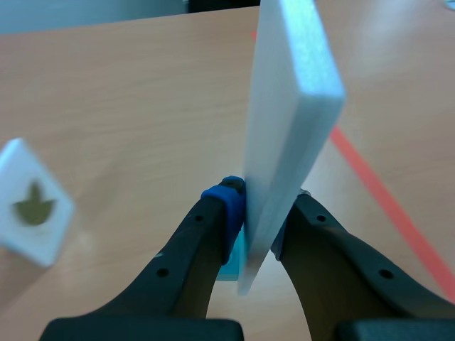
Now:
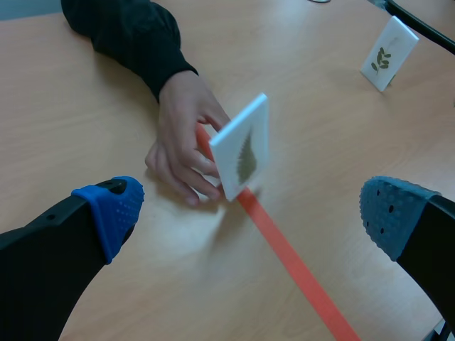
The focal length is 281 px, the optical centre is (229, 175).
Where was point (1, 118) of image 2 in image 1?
[157, 106]
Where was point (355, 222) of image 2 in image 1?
out of view
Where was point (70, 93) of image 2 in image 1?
[219, 89]
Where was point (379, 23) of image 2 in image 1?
out of view
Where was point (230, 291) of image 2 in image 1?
out of view
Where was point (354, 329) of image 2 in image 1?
out of view
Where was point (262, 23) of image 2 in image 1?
[420, 37]
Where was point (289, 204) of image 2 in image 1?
out of view
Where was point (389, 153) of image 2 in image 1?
out of view
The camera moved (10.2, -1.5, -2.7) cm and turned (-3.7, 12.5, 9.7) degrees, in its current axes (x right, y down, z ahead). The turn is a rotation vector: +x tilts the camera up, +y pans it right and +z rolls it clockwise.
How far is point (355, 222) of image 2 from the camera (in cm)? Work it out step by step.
Match in image 1: out of view, so can't triangulate
Estimated depth ≈ 31.5 cm
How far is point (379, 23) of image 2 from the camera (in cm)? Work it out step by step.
Match in image 1: out of view, so can't triangulate
Estimated depth ≈ 55.9 cm
